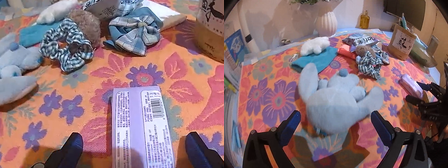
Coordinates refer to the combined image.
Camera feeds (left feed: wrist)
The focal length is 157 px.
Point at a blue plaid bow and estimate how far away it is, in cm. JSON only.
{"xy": [136, 35], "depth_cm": 18.6}
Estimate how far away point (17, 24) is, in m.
0.321
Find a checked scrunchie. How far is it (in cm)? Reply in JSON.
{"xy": [68, 47], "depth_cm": 17.1}
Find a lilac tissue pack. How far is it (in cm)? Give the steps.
Location: (144, 136)
Opposite edges: (111, 141), (171, 137)
Apparent size = √((171 − 111)² + (141 − 137)²) = 60 px
Actual size ≈ 3.9 cm
Distance from the camera = focal length × actual size ÷ apparent size = 157 × 3.9 ÷ 60 = 10.2 cm
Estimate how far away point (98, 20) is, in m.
0.187
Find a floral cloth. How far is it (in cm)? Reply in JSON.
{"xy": [220, 90], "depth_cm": 14.4}
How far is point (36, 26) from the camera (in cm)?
26.1
